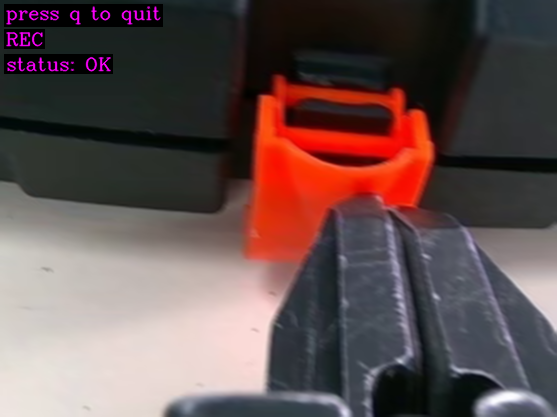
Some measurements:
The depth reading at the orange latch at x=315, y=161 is 4.1 in.
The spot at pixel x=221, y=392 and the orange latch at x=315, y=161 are 1.9 in apart.
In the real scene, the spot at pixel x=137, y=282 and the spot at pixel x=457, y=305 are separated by 3.1 in, point to point.
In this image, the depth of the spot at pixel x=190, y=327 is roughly 5.1 in.
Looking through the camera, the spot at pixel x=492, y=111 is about 4.4 in away.
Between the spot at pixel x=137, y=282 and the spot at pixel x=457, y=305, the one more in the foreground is the spot at pixel x=457, y=305.
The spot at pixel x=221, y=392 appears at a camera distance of 4.8 in.
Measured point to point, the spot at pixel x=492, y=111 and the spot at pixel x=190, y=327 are 2.7 in apart.
